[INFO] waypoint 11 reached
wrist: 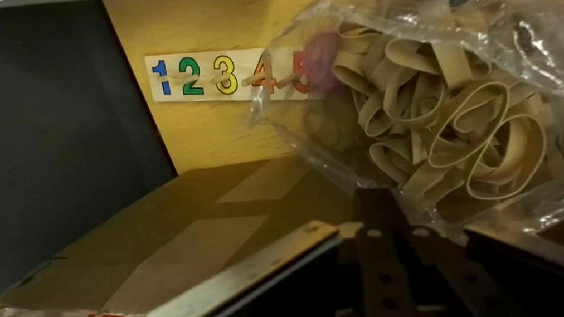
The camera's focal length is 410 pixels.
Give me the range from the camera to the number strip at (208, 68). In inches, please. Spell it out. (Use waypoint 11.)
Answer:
Eighteen inches
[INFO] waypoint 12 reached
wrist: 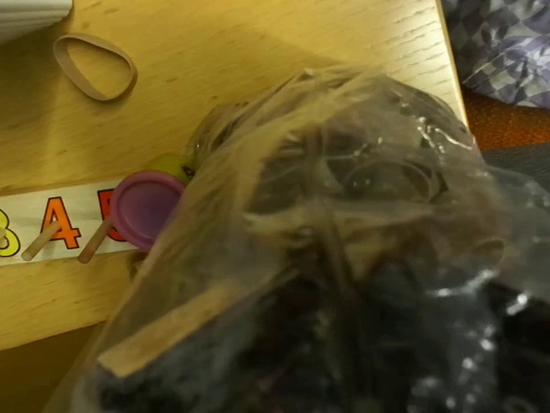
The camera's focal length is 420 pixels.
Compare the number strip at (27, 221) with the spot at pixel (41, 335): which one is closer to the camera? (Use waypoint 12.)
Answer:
The number strip at (27, 221)
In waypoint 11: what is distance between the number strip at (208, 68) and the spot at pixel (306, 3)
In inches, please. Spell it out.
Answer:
Five inches
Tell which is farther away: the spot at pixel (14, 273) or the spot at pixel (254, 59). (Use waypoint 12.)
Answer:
The spot at pixel (14, 273)
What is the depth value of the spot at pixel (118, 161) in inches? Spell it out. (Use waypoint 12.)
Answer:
Eleven inches
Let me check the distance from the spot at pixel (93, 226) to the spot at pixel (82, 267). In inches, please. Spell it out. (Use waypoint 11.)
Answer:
Seven inches
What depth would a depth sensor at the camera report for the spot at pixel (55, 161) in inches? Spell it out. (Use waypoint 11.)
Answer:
Eighteen inches
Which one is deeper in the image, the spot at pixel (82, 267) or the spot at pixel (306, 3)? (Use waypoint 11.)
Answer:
The spot at pixel (306, 3)
